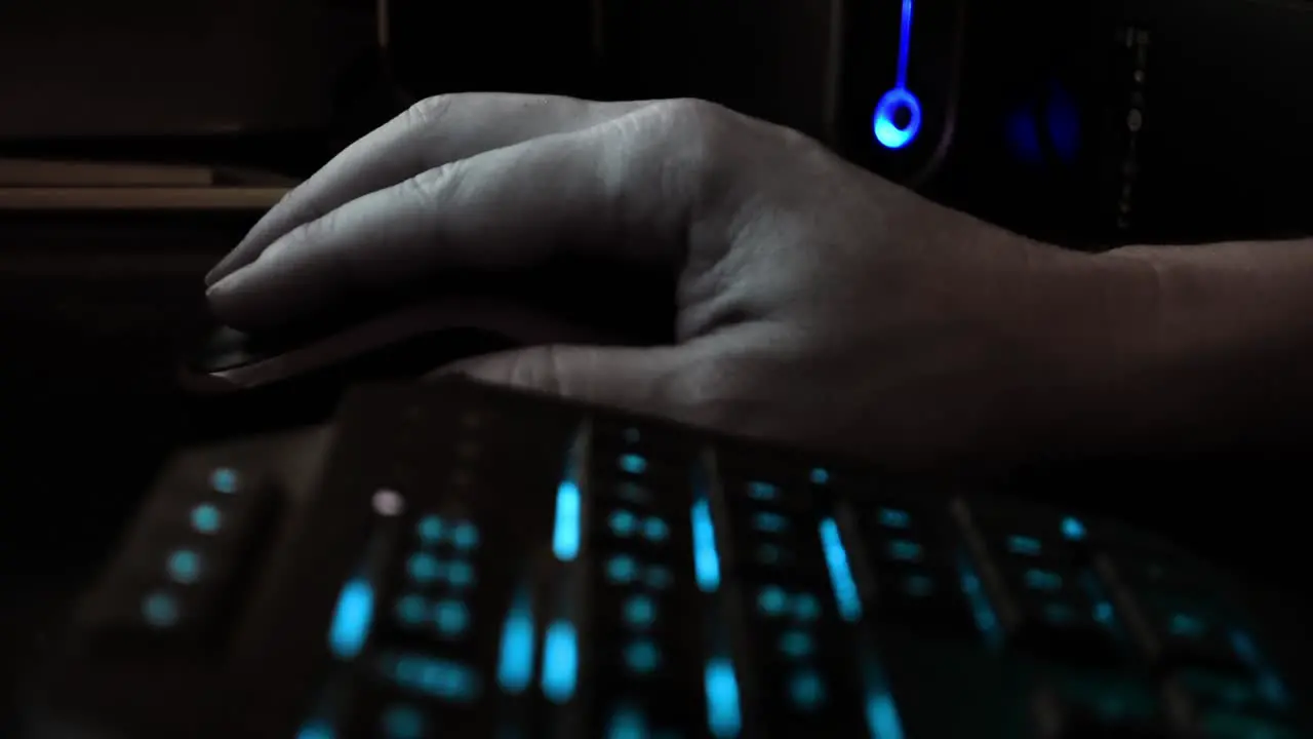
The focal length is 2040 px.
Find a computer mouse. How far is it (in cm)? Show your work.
Location: (437, 332)
Edges: (182, 371), (670, 293)
Span in pixels = √((670 - 182)² + (371 - 293)²) = 494 px
Physical span ≈ 9.5 cm
Depth = focal length × physical span / span in pixels = 2040 × 9.5 / 494 = 39.2 cm
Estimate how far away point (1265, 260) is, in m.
0.40
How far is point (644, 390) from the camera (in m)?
0.37
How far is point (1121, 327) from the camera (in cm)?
38.0
